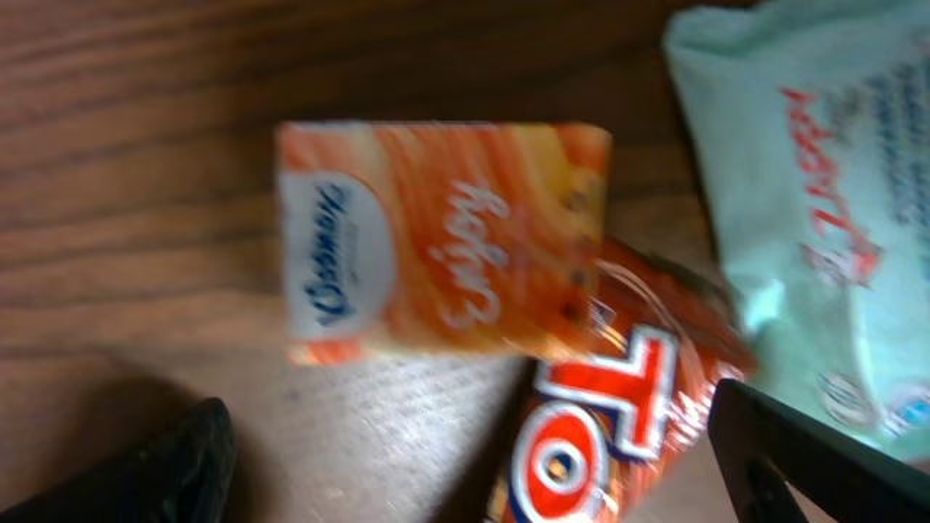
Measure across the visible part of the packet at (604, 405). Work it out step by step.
Physical size ~ 4.2 cm
Edge pixels: (539, 370), (686, 449)
Size in pixels = sqrt((686 - 539)**2 + (449 - 370)**2) = 167 px
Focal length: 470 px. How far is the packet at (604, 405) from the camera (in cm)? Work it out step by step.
Distance from the camera = focal length * physical size / size in pixels = 470 * 4.2 / 167 = 11.8 cm
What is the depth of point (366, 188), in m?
0.10
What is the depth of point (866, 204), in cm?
10.0
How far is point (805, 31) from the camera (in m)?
0.11
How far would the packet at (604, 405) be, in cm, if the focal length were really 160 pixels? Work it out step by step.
Distance from the camera = focal length * physical size / size in pixels = 160 * 4.2 / 167 = 4.0 cm
